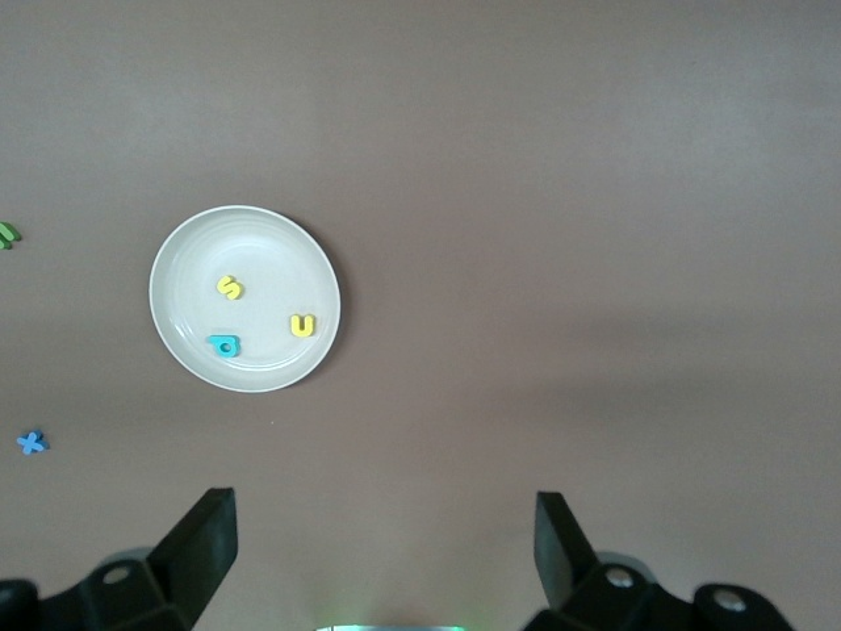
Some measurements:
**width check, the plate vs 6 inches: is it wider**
yes

